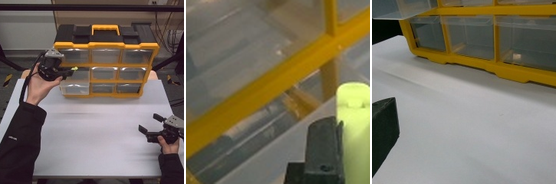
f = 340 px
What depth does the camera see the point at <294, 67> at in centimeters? I'd estimate 18.9cm.
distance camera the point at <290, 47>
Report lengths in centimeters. It's about 18.8cm away.
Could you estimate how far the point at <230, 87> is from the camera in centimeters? Its depth is about 17.5cm.
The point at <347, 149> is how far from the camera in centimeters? I'd say 9.0cm.
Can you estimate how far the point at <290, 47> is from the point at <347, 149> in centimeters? 10.7cm
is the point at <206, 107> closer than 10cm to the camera no
